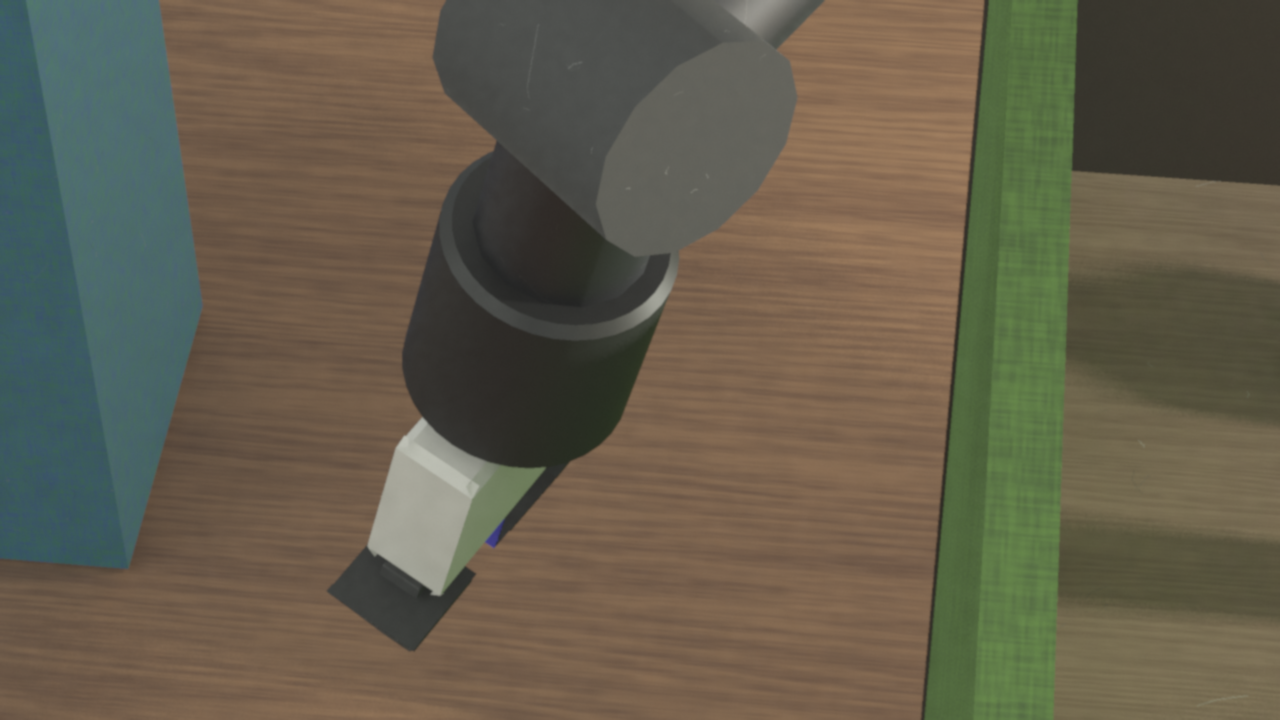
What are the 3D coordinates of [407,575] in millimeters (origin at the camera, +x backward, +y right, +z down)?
(-1026, -71, 66)

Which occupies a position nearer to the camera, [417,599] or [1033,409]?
[1033,409]

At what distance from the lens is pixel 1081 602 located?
1.409 meters

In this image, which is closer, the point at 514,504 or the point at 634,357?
the point at 634,357

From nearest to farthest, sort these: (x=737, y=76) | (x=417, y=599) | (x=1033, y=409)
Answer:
(x=737, y=76), (x=1033, y=409), (x=417, y=599)

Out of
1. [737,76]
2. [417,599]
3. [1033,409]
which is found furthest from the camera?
[417,599]

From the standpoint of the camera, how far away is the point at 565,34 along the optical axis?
33.62 inches

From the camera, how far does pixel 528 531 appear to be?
7.980 feet

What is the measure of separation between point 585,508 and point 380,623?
1427 millimetres

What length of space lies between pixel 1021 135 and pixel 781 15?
0.140m

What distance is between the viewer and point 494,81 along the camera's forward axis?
86.9cm

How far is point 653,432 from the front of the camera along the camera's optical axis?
2499mm

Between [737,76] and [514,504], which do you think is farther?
[514,504]

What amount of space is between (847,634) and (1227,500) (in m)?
0.932

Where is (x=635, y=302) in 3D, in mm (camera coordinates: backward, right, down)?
(-932, -1, -16)

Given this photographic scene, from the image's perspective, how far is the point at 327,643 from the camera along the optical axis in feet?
7.749

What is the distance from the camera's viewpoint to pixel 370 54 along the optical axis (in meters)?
2.795

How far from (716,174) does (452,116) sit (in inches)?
74.03

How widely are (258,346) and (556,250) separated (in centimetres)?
167.9

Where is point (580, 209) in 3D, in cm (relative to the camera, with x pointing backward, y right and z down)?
(-86.4, -1.5, -3.9)

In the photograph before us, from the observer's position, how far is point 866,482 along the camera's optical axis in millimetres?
2463

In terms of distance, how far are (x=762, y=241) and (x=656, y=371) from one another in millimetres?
163

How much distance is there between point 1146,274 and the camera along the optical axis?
5.064 ft
